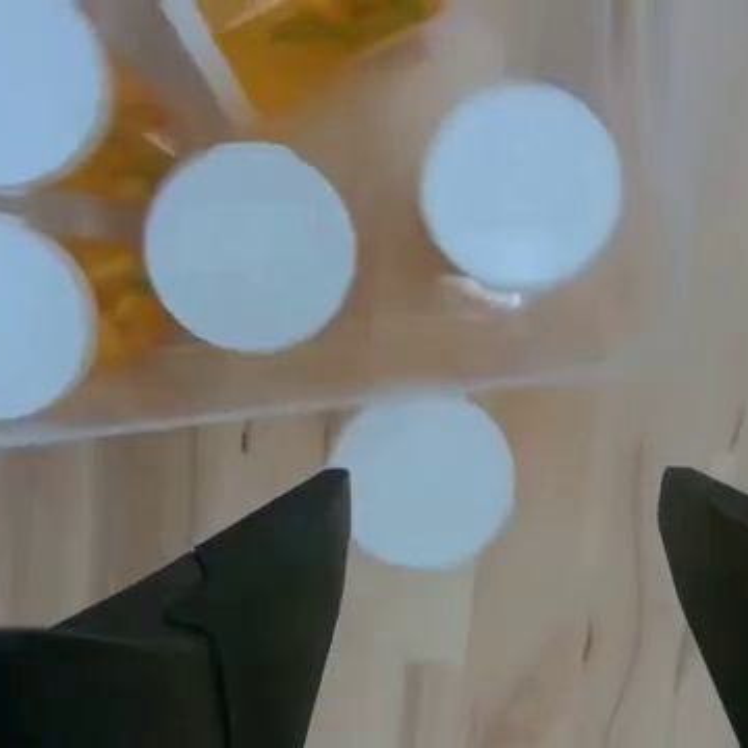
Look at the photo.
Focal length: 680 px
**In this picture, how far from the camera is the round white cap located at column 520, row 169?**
Approx. 0.149 meters.

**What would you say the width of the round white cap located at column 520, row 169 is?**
Approx. 0.045 meters.

